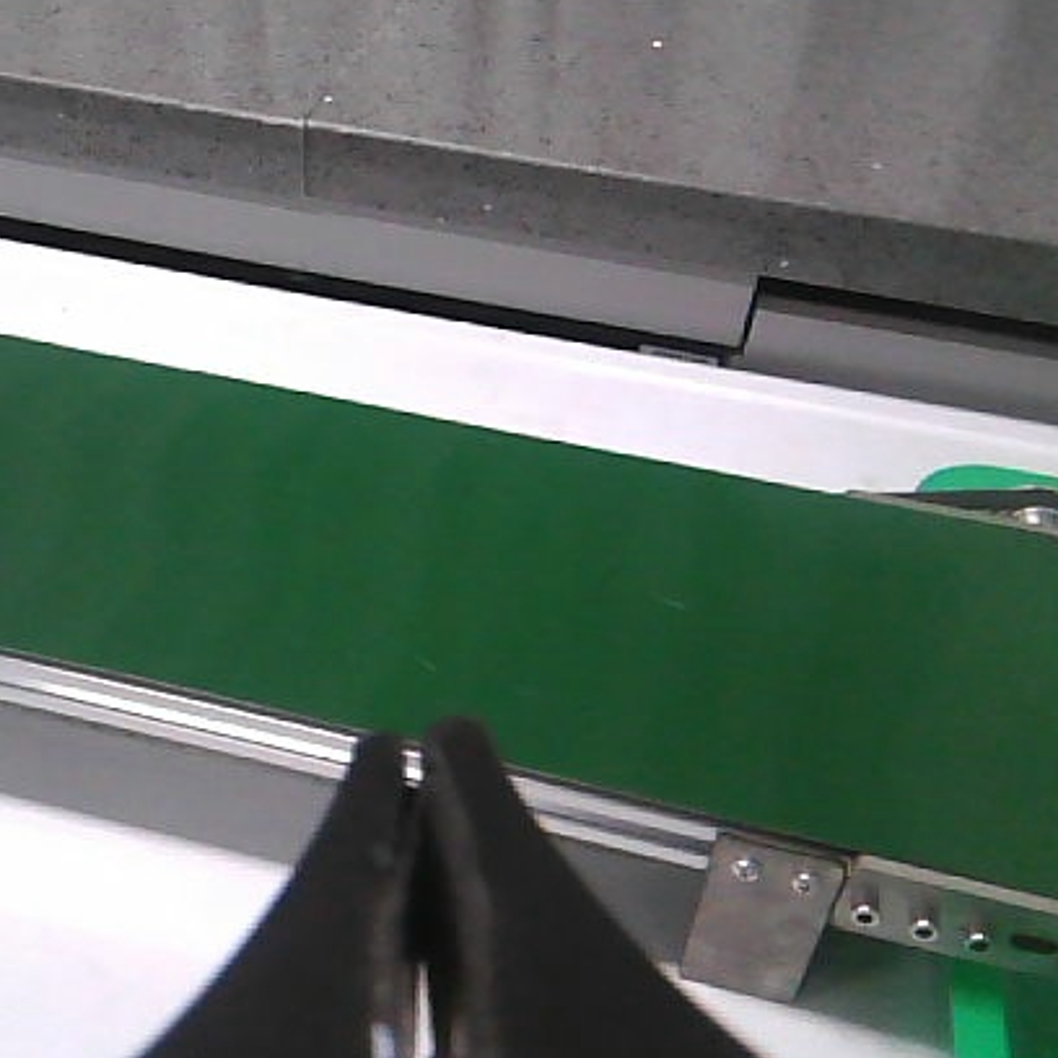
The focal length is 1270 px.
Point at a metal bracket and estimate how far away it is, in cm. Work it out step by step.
Pixel: (768, 895)
Endpoints: (701, 900), (821, 933)
Span in the image = √((821 - 701)² + (933 - 900)²) = 124 px
Actual span ≈ 3.3 cm
Depth = focal length × actual span / span in the image = 1270 × 3.3 / 124 = 33.8 cm
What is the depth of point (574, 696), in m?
0.369
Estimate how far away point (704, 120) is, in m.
0.622
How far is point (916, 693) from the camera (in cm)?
37.6
